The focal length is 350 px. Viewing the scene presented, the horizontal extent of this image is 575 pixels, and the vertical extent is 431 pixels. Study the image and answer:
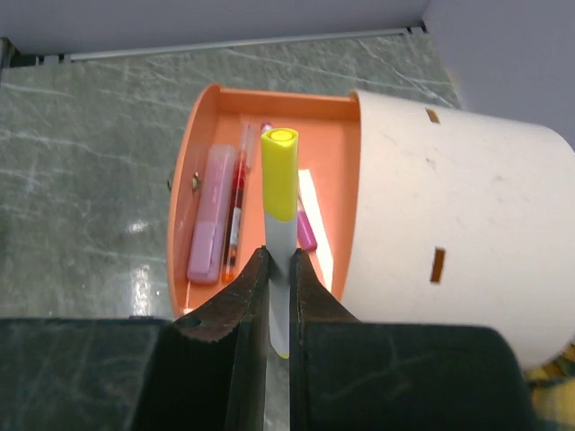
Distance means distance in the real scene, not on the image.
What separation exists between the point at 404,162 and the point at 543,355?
16.9 cm

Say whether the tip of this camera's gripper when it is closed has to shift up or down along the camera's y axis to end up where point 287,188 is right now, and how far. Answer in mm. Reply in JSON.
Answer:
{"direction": "up", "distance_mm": 27}

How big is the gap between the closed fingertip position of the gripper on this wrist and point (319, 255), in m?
0.130

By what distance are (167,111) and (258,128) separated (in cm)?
27.0

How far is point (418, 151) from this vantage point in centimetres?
23.6

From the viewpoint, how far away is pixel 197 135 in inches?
10.03

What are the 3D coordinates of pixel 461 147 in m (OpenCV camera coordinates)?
(0.116, -0.046, 0.243)

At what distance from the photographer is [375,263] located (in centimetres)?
21.6

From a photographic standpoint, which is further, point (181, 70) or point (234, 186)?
point (181, 70)

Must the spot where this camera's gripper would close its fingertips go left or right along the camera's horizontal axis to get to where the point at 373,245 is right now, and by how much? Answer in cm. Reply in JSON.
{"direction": "right", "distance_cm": 5.3}

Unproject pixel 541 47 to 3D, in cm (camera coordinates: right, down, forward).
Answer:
(31.1, -21.0, 44.0)

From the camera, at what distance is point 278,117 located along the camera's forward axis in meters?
0.323

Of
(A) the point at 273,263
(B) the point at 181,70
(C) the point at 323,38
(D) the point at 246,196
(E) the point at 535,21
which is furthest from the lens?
(C) the point at 323,38

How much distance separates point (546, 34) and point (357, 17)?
0.319 meters

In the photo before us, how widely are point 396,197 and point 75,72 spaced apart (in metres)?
0.550

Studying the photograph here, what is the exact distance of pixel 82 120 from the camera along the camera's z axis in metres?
0.507

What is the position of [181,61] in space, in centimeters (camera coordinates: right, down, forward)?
(-18.1, -24.4, 56.2)

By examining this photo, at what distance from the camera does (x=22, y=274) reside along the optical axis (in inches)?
16.66

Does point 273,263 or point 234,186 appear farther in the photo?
point 234,186

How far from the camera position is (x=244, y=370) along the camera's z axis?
0.061 meters

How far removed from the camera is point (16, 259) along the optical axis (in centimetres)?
42.9

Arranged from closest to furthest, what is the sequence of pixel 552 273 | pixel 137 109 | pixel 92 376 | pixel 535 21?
pixel 92 376 < pixel 552 273 < pixel 535 21 < pixel 137 109

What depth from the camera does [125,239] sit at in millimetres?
450

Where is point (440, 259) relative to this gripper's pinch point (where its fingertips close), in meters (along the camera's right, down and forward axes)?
(0.096, 0.010, 0.070)

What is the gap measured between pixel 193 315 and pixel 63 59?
26.08 inches

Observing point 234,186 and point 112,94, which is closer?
point 234,186

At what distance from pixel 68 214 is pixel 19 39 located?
1.059 feet
